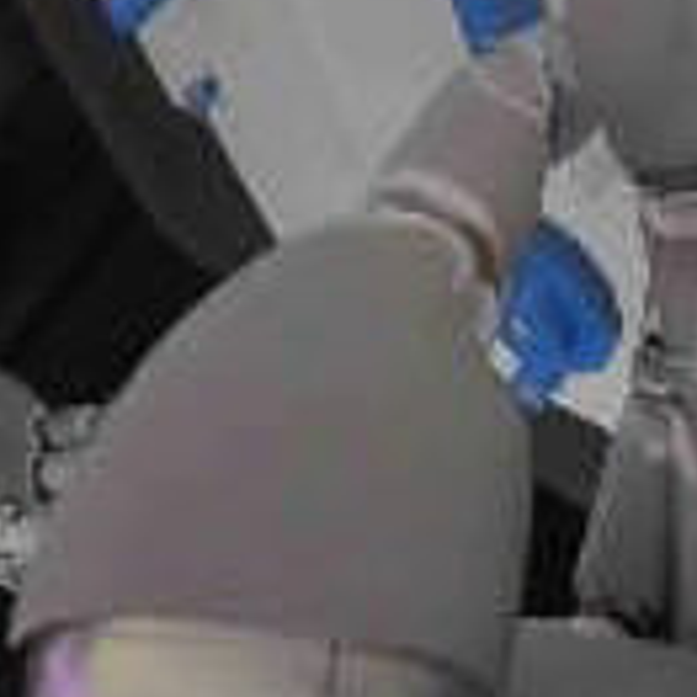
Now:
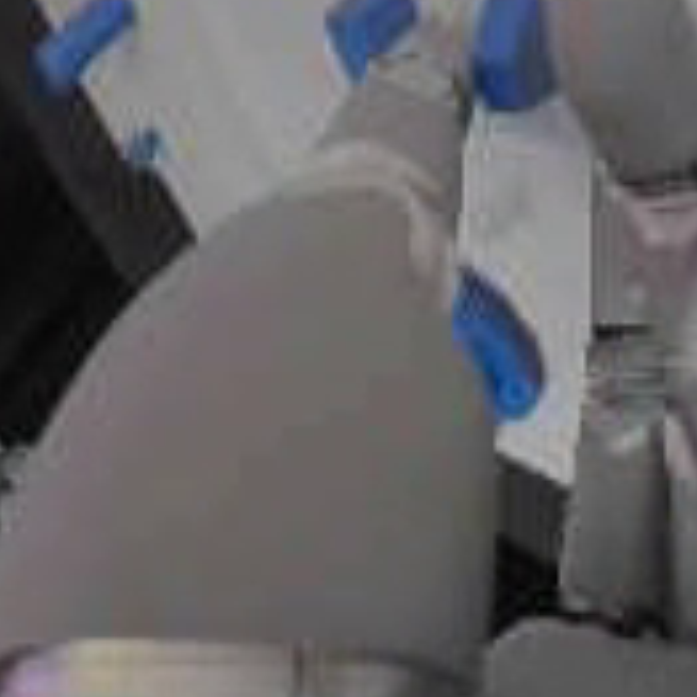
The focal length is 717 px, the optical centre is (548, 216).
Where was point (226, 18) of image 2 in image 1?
out of view
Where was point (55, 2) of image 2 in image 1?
out of view
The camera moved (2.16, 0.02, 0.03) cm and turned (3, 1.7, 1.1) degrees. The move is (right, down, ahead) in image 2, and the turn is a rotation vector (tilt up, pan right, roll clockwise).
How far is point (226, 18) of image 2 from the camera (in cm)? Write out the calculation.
In image 1: out of view, so can't triangulate
Depth by eye ~ 22.2 cm
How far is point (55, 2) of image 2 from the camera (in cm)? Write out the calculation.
In image 1: out of view, so can't triangulate
Depth by eye ~ 30.2 cm
